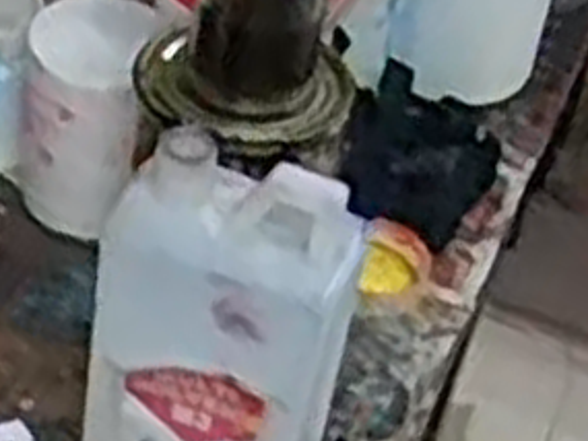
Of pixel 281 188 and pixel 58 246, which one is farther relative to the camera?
pixel 58 246

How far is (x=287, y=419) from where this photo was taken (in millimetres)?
655

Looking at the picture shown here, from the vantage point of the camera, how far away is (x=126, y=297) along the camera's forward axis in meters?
0.641

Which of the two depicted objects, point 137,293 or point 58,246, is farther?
point 58,246

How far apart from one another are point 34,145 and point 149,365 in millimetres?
267

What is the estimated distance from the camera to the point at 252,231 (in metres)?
0.625

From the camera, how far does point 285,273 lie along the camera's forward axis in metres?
0.621

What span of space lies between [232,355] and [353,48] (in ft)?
1.201

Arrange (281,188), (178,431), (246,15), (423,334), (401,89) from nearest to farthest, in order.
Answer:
(281,188), (178,431), (246,15), (423,334), (401,89)

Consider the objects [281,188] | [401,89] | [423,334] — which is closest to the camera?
[281,188]

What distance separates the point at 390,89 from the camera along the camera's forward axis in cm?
97.7

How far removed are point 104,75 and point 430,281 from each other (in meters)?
0.215

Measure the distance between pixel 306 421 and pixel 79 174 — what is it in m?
0.264

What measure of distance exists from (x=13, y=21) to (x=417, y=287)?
26.4 centimetres

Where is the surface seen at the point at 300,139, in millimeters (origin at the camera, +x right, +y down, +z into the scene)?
(3, -38, 767)

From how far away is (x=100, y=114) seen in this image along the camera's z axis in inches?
33.10

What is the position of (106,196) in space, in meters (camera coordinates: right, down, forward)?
(-0.100, -0.013, 0.867)

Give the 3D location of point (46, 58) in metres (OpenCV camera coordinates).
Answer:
(-0.129, -0.085, 0.842)

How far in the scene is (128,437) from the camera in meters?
0.686

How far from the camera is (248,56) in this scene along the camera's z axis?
0.775 m

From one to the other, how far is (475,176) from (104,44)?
24.1 centimetres

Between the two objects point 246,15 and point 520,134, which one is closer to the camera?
point 246,15

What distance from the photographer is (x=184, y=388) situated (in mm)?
659
